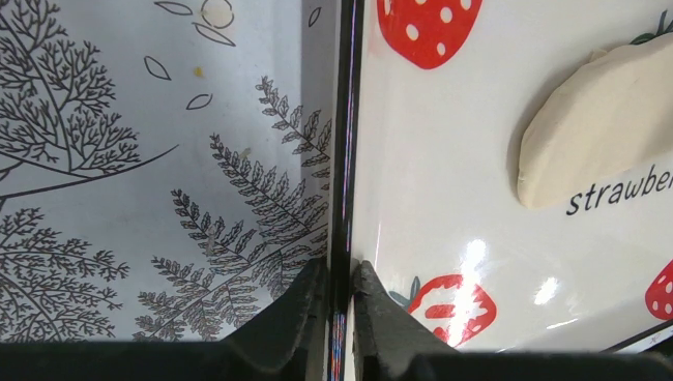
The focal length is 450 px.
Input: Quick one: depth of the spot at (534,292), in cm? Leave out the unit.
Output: 21.4
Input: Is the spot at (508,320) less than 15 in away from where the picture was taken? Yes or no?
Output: yes
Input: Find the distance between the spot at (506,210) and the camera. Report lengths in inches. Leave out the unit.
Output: 7.1
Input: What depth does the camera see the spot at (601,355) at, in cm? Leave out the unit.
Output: 3.3
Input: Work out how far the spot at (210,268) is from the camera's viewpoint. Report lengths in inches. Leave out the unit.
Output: 5.2
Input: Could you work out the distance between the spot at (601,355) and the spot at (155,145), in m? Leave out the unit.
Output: 0.105
